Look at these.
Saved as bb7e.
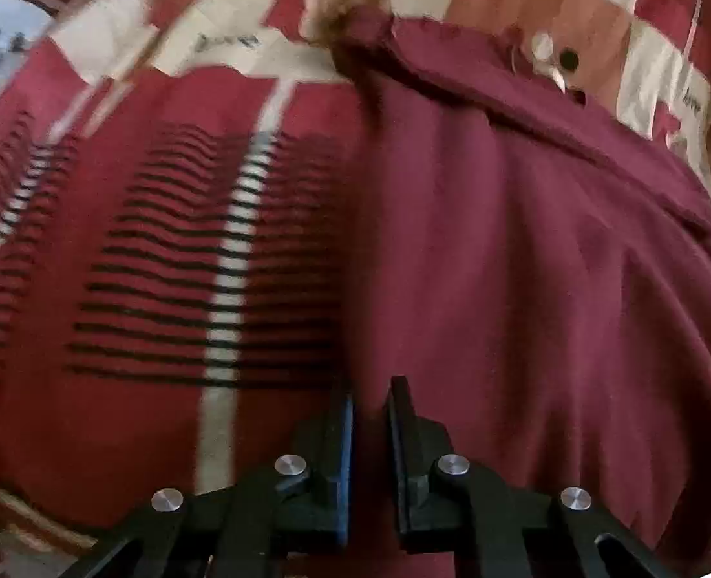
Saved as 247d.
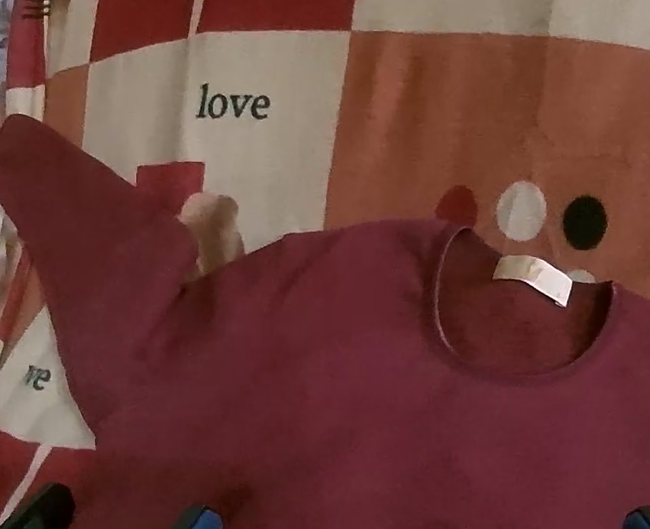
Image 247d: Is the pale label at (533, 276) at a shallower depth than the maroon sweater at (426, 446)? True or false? False.
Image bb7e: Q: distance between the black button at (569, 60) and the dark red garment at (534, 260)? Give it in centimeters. Just about 39 centimetres.
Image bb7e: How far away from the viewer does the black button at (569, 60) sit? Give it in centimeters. It's roughly 39 centimetres from the lens.
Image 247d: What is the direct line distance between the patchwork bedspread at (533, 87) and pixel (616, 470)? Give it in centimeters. They're about 22 centimetres apart.
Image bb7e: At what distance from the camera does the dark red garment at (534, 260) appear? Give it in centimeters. 18 centimetres from the camera.
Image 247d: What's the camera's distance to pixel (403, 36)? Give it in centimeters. The camera is 28 centimetres from pixel (403, 36).
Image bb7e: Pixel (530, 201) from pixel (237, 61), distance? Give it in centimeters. They're about 23 centimetres apart.
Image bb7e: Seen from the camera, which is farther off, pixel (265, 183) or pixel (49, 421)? Pixel (265, 183) is further away.
